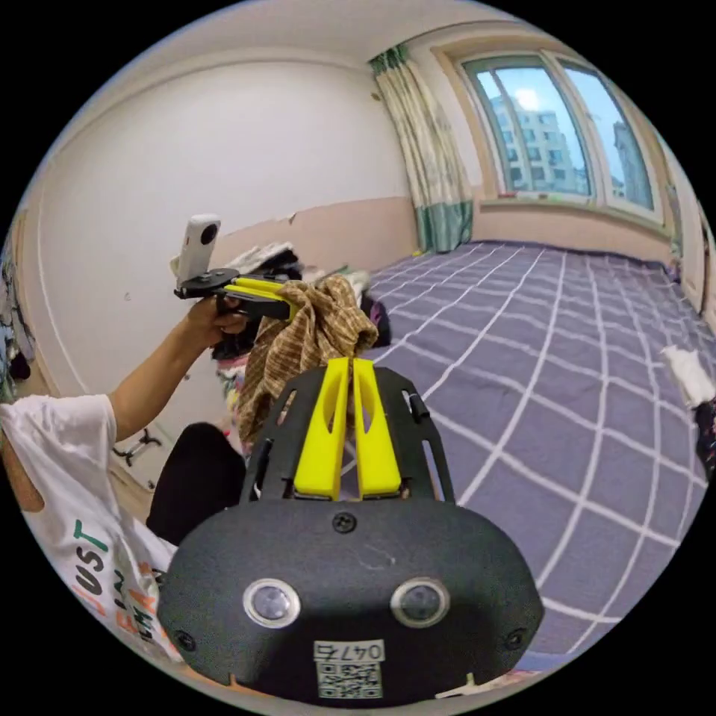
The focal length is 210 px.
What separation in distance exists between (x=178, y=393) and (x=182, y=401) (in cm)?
6.2

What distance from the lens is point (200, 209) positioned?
33.91 inches

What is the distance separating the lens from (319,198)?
1290 millimetres

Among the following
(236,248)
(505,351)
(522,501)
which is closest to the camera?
(522,501)

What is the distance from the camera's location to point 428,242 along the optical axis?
178.4cm

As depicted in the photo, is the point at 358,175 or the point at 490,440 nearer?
the point at 490,440

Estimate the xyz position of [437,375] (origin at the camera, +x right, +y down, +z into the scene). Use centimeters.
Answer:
(20.7, 4.4, 51.6)

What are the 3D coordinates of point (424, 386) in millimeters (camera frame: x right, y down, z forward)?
(164, 69, 498)

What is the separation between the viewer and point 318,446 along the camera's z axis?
0.231 ft

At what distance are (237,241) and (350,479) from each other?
1417 millimetres

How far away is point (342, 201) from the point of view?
4.586 ft

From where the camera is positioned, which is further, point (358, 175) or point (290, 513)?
point (358, 175)

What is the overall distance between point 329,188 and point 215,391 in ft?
5.634

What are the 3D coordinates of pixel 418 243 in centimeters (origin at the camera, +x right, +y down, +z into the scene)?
(62.5, -119.6, 194.2)

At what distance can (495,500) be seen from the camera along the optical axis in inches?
9.76

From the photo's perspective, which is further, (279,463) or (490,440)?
(490,440)

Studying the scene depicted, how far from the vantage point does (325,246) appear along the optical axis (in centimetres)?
145.5

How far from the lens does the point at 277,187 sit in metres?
1.090

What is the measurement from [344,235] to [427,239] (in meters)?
0.837

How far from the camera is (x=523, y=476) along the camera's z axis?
0.847ft

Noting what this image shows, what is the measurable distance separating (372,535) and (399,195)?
232.7cm

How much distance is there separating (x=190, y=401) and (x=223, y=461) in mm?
1138

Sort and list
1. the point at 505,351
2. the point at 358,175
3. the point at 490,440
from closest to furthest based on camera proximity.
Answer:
the point at 490,440
the point at 505,351
the point at 358,175
